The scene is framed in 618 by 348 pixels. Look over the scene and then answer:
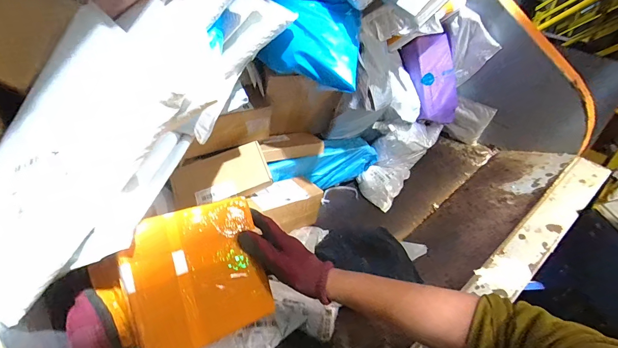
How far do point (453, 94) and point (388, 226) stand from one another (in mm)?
373

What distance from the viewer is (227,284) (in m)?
0.406

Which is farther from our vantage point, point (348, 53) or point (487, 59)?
point (487, 59)

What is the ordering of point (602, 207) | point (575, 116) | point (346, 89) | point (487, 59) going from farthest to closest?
point (487, 59) > point (575, 116) > point (602, 207) > point (346, 89)

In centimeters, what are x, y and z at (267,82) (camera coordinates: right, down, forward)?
(-8.1, -18.0, 65.4)

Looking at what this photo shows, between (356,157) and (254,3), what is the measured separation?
1.473 ft

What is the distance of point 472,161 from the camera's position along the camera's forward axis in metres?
0.919

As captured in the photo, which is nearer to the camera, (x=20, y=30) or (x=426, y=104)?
(x=20, y=30)

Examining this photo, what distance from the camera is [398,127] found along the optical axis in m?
0.803

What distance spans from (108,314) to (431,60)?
827 millimetres

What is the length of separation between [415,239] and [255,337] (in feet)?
1.317

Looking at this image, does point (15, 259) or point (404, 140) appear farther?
point (404, 140)

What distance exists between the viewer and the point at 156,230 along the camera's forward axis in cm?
37.7

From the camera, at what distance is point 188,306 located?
0.380 m

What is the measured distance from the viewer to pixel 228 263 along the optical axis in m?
0.412

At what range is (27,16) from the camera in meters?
0.453

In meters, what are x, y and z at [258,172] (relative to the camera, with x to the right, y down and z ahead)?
(-0.099, -0.003, 0.657)

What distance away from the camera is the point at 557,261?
0.723 meters

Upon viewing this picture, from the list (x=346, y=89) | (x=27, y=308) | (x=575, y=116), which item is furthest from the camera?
(x=575, y=116)

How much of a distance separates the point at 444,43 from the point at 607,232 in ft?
1.713

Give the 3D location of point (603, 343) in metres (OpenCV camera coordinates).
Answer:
(0.260, 0.149, 0.293)

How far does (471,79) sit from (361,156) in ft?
1.181

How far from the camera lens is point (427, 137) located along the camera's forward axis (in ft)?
2.773
